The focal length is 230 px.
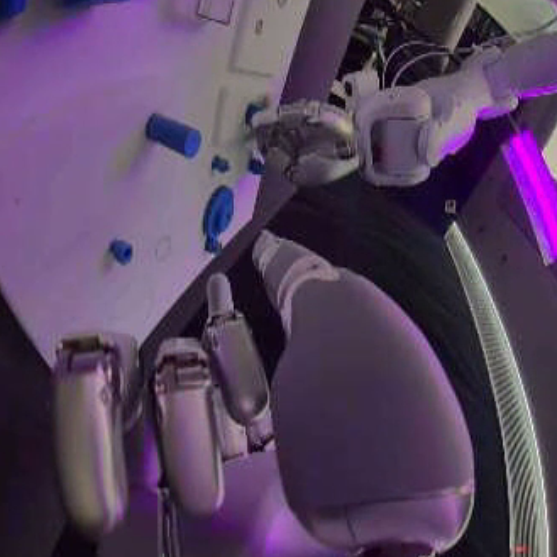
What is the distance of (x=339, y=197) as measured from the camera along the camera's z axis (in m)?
1.998

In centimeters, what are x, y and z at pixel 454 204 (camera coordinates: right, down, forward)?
(230.3, -86.9, 245.2)

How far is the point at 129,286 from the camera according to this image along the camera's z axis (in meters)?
0.184

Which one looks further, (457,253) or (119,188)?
(457,253)

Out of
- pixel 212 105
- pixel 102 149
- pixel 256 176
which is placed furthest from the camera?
pixel 256 176

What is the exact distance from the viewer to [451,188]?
7.934 feet

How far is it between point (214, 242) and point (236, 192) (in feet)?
0.253

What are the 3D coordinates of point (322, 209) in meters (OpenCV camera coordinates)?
(0.342, -0.442, 1.762)

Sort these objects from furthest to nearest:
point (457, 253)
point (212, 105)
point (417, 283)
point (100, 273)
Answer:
point (457, 253), point (417, 283), point (212, 105), point (100, 273)

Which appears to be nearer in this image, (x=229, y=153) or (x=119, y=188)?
(x=119, y=188)

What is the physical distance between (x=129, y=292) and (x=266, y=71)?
0.837 feet

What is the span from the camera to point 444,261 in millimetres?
2136

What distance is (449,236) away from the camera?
2.521 meters

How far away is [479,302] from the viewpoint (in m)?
1.640

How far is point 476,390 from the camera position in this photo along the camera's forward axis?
1181 millimetres

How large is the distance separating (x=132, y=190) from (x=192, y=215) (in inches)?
4.39

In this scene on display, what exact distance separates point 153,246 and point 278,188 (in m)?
0.438

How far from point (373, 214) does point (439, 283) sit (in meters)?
0.817

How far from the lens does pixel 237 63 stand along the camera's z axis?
0.193 metres

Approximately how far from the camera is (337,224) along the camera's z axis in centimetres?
170.6

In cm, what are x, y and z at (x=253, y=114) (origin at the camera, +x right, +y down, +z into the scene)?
(-3.2, -16.3, 25.9)

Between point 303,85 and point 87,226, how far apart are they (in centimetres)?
43.6

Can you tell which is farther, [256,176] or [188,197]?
[256,176]
